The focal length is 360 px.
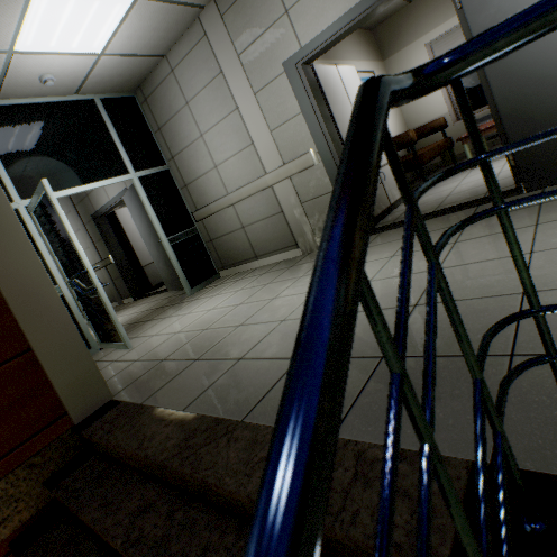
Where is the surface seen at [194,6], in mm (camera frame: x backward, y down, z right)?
(-3995, -3243, -996)

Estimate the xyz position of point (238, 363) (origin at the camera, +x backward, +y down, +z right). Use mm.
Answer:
(-2309, 527, -257)

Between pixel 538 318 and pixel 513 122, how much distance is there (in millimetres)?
2801

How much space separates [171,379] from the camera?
2.54 meters

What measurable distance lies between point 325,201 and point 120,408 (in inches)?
123

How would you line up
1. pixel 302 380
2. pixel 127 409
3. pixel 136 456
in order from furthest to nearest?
pixel 127 409 → pixel 136 456 → pixel 302 380

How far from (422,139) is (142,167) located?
613 cm

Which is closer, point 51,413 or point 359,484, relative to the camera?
point 359,484

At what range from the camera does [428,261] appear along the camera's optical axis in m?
0.70

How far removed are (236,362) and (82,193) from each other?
724cm

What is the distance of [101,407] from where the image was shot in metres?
2.59

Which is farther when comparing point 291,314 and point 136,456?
point 291,314

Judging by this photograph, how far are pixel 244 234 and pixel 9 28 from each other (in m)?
3.47

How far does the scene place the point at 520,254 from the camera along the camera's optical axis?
834mm

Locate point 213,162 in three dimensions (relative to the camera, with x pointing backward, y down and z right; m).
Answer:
(-5.12, -1.72, -0.95)

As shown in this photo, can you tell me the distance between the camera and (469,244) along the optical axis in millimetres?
2591

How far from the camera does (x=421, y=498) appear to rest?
0.52 m

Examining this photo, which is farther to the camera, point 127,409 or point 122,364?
point 122,364

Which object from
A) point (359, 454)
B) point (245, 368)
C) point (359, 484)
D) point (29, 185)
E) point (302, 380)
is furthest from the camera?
point (29, 185)

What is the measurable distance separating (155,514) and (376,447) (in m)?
1.05

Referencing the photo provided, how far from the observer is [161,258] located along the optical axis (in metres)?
6.50

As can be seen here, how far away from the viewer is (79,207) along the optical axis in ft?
26.6

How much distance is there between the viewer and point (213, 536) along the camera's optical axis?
4.52 ft
